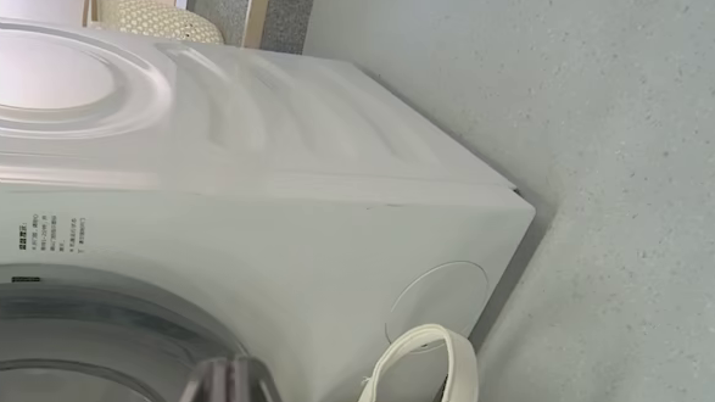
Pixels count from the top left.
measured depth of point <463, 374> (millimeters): 461
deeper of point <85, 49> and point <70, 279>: point <85, 49>
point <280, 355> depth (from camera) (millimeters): 531
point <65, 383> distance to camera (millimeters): 460
